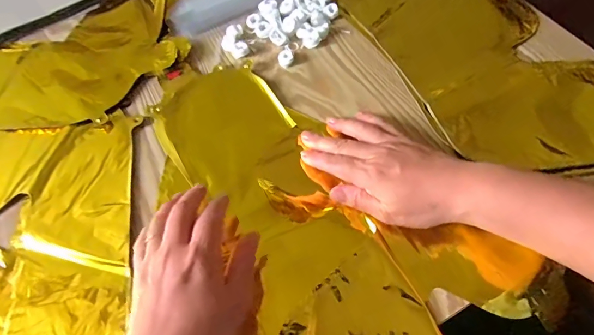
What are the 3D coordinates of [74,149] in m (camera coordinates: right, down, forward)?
(-0.234, -0.019, 0.401)

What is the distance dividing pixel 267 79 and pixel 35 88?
0.28 meters

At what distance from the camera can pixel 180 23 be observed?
1.604ft

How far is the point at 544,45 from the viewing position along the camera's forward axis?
17.49 inches

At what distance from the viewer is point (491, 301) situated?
1.024 feet

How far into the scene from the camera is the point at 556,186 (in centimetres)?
27.3

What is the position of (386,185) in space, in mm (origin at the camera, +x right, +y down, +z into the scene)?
(74, 15, 317)

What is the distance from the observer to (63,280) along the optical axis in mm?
335

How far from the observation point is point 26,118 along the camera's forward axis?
432 mm

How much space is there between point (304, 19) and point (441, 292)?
0.35 m

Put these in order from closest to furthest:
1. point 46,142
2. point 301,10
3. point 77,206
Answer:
point 77,206, point 46,142, point 301,10

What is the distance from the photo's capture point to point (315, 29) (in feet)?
1.53

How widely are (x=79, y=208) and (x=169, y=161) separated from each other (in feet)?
0.31

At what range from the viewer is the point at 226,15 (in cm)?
50.5

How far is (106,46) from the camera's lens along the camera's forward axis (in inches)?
18.76

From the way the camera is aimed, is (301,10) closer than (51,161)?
No

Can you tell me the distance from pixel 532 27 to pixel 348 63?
22.7 centimetres

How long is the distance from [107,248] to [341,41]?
34.4 centimetres

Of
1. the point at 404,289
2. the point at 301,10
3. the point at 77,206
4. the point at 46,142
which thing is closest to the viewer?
the point at 404,289

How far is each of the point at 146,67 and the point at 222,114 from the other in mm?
123

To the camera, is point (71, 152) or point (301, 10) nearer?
point (71, 152)

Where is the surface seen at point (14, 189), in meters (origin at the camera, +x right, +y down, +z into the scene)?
(-0.287, 0.022, 0.386)
